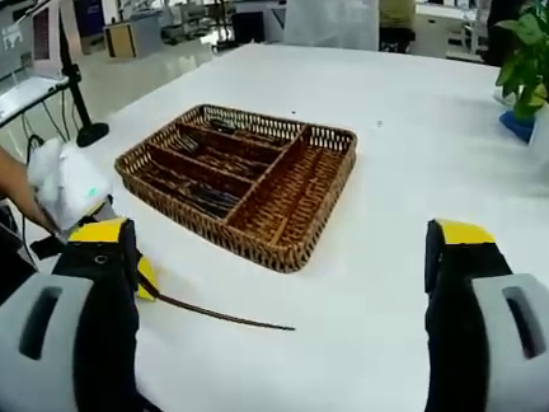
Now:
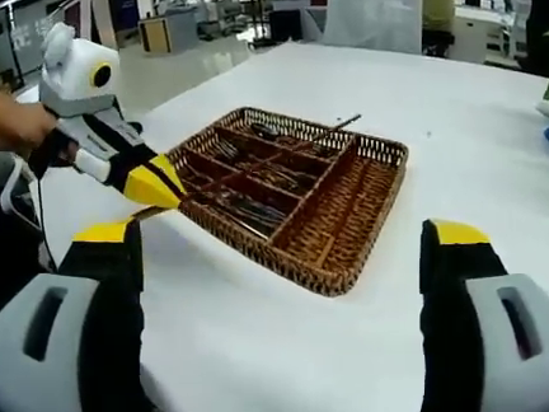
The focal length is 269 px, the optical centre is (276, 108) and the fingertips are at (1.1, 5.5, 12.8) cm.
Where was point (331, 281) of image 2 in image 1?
[283, 257]
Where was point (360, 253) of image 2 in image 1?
[309, 230]
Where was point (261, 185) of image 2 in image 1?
[218, 172]
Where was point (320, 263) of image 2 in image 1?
[275, 242]
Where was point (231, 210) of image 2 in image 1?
[192, 198]
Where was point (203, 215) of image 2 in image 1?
[166, 203]
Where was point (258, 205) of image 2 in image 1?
[216, 192]
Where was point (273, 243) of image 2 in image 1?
[228, 222]
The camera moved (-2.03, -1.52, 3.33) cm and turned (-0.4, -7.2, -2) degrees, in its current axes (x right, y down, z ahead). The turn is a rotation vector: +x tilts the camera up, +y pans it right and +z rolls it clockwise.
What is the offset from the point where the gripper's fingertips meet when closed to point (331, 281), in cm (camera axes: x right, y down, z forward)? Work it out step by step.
Match in image 1: (283, 257)
Lens distortion: too large to triangulate
Depth ~ 22.5 cm
Right of the camera ~ 5.5 cm
Down from the camera ~ 17.4 cm
Offset = (right, down, depth) - fingertips = (5.5, 17.4, 22.5) - (1.1, 5.5, 12.8) = (4.4, 11.9, 9.7) cm
Between the fingers? no
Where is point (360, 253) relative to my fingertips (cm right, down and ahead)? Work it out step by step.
Match in image 1: (309, 230)
Lens distortion: too large to triangulate
Depth ~ 23.1 cm
Right of the camera ~ 8.4 cm
Down from the camera ~ 14.5 cm
Offset = (right, down, depth) - fingertips = (8.4, 14.5, 23.1) - (1.1, 5.5, 12.8) = (7.3, 9.0, 10.3) cm
Between the fingers? no
